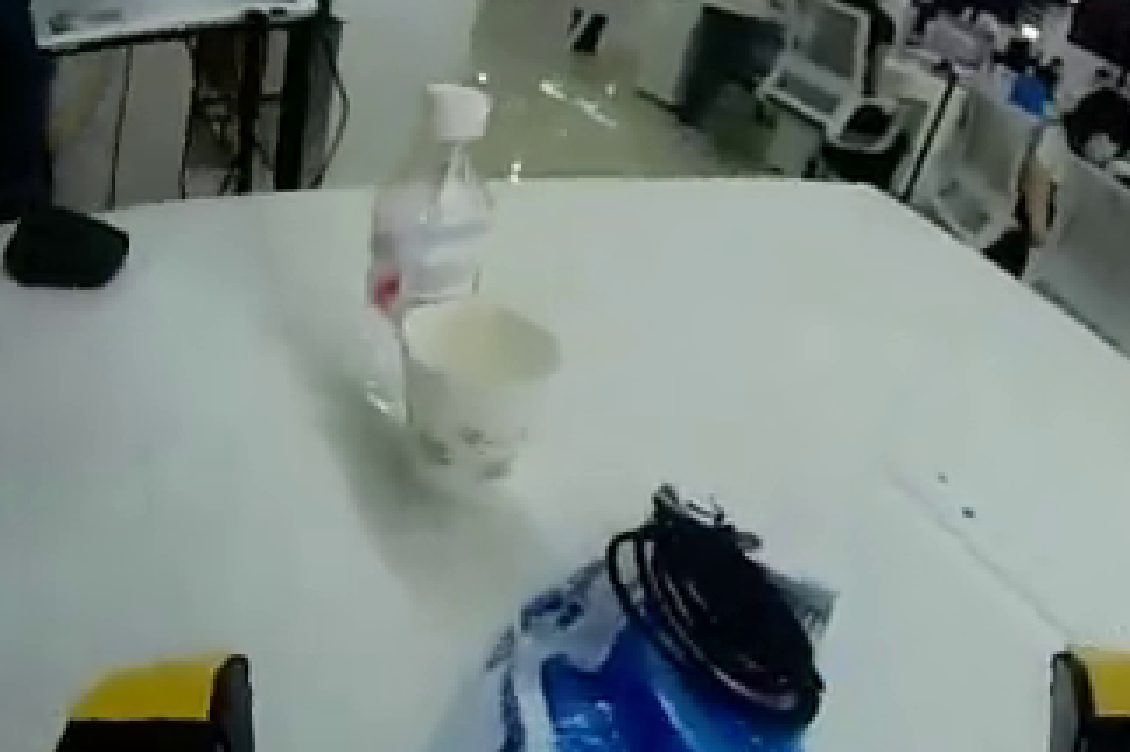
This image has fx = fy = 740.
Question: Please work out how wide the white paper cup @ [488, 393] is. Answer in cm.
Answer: approx. 5.9 centimeters

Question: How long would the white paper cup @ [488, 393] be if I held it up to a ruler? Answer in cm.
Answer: approx. 8.6 centimeters

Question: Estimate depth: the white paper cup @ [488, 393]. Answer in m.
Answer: approx. 0.304 meters

